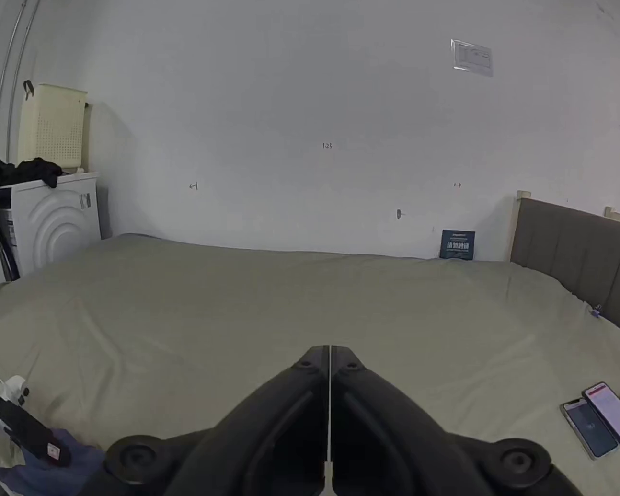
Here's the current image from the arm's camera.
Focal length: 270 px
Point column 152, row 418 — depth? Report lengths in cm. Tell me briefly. In camera coordinates, point column 152, row 418 has a depth of 33.0 centimeters.
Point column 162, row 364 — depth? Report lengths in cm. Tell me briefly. In camera coordinates, point column 162, row 364 has a depth of 44.9 centimeters.
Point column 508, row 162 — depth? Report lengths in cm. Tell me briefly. In camera coordinates, point column 508, row 162 has a depth of 103.6 centimeters.
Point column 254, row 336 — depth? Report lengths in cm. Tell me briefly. In camera coordinates, point column 254, row 336 has a depth of 57.1 centimeters.
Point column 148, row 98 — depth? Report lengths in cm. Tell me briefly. In camera coordinates, point column 148, row 98 has a depth of 114.2 centimeters.
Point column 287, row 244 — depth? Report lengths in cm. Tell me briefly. In camera coordinates, point column 287, row 244 has a depth of 125.9 centimeters.
